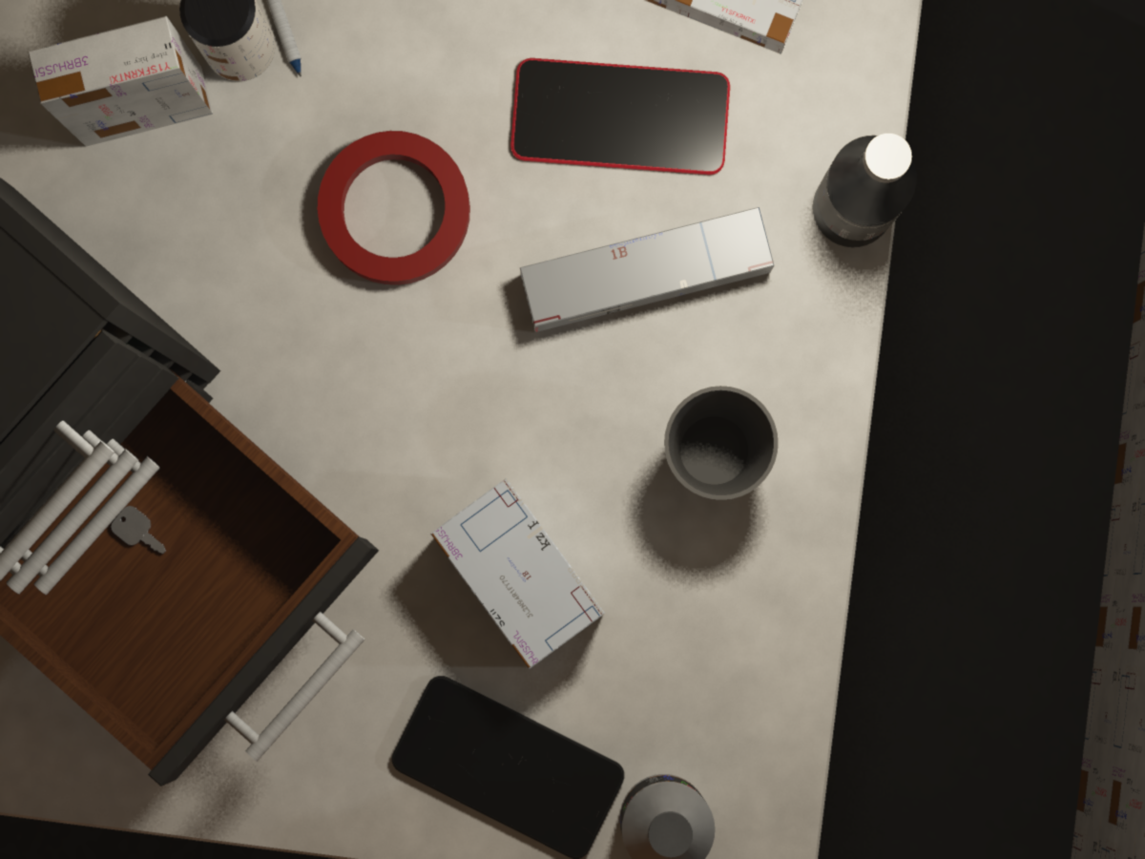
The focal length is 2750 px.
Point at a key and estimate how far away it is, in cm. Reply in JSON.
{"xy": [135, 529], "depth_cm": 191.2}
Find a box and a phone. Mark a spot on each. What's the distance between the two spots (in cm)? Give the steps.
Box: pixel (647, 269), depth ~ 198.8 cm
Phone: pixel (620, 116), depth ~ 202.9 cm
Difference across the image ~ 11.7 cm
Depth difference = 202.9 - 198.8 = 4.1 cm
Straight-line distance = sqrt(difference across the image**2 + depth difference**2) = sqrt(11.7**2 + 4.1**2) = 12.4 cm
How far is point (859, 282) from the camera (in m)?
2.030
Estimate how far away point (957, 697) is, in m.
2.813
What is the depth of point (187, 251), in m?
2.031
